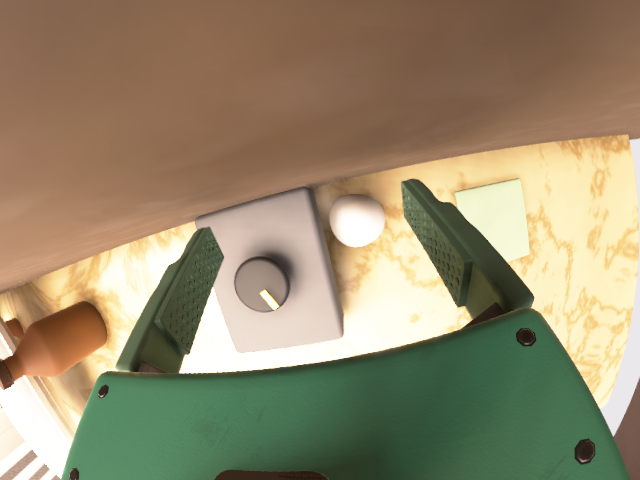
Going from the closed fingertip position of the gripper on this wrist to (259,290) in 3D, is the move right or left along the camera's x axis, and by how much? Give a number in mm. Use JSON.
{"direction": "left", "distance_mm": 42}

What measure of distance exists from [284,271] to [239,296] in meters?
0.045

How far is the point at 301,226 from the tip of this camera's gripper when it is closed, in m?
0.081

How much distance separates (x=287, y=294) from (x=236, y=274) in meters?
0.045

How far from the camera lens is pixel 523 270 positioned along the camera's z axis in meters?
0.264

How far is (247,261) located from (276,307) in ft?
0.143

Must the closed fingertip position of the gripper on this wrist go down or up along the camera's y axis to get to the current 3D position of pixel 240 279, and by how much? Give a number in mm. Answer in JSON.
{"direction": "down", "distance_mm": 42}

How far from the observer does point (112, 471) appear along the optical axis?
0.095 ft

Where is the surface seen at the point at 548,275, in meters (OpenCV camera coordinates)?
(0.287, 0.045, 0.262)

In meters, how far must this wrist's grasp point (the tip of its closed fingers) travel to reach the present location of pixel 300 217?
0.080

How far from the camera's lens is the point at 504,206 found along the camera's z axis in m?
0.252

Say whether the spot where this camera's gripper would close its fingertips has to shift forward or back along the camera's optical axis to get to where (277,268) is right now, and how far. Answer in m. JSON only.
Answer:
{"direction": "forward", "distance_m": 0.068}

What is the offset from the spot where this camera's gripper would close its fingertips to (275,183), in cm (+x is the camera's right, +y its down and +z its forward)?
(-1.9, -2.3, 1.3)

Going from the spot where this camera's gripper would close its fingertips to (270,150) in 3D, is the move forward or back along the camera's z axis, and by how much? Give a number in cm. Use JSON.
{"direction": "back", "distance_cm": 6.9}

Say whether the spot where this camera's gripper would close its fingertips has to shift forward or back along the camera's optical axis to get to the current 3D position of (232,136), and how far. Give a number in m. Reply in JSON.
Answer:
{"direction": "back", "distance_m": 0.091}

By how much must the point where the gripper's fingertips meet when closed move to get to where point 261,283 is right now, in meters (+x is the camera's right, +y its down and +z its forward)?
(-0.040, 0.045, 0.071)

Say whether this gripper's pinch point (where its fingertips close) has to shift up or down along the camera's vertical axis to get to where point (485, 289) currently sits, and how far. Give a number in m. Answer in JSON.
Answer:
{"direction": "down", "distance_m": 0.025}

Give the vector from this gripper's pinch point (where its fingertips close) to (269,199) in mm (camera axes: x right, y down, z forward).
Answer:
(-35, -24, 79)

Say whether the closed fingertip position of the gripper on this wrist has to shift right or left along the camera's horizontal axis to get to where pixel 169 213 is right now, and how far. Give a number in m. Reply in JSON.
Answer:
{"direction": "left", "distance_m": 0.084}

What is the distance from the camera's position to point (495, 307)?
0.205 ft
